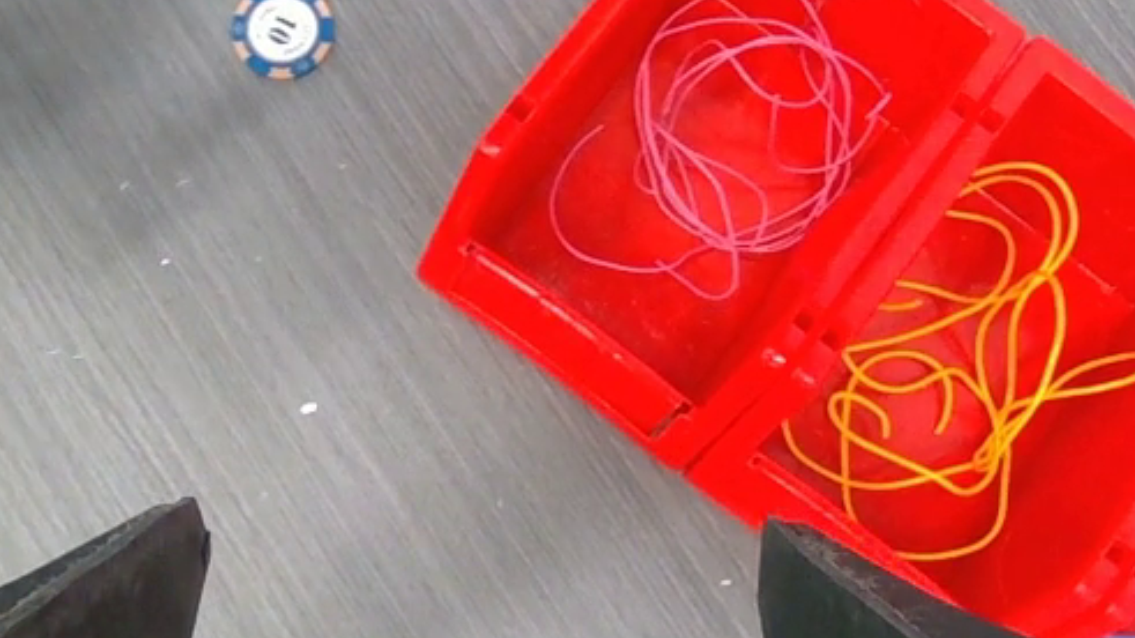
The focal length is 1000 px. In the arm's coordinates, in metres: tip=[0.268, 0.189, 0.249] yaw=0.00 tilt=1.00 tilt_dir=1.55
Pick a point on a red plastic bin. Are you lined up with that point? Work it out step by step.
Red plastic bin: at (636, 371)
Where the gripper would land if lowered vertically: (469, 538)
Offset right in the picture ≈ 0.058 m
Offset up in the picture ≈ 0.057 m
Picture right, in the arm's axes = (cos(yaw), sin(yaw)) = (cos(0.00), sin(0.00)) = (1.000, 0.000)
Picture up, in the arm's axes = (-sin(yaw), cos(yaw)) = (0.000, 1.000)
Move = offset right × picture right + offset up × picture up = 0.058 × (1.000, 0.000) + 0.057 × (0.000, 1.000) = (0.058, 0.057) m
Target = tip + move = (0.268, 0.189) + (0.058, 0.057) = (0.326, 0.246) m
Length of the move = √(0.058² + 0.057²) = 0.081 m
Lined up (within 0.02 m)? 0.081 ≥ 0.02, so no
